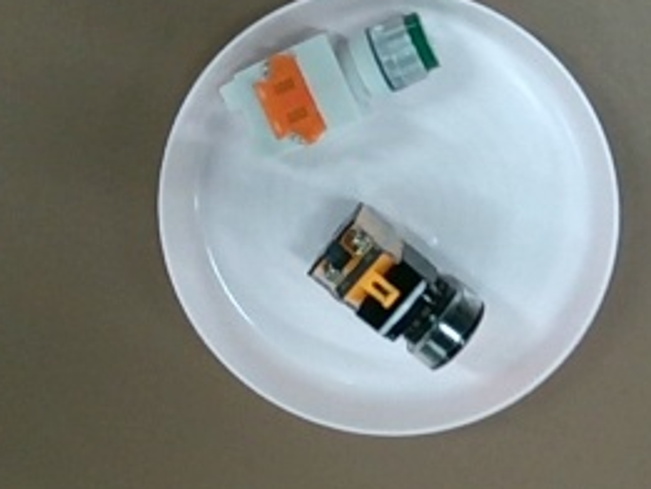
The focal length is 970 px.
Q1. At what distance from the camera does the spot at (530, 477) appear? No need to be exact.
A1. ~42 centimeters.

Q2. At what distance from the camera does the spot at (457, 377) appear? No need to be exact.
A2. ~41 centimeters.

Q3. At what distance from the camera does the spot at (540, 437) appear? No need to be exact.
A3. ~42 centimeters.

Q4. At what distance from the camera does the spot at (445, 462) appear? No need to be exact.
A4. ~43 centimeters.

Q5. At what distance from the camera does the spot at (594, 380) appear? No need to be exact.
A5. ~41 centimeters.

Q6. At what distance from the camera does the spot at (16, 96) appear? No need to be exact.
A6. ~42 centimeters.

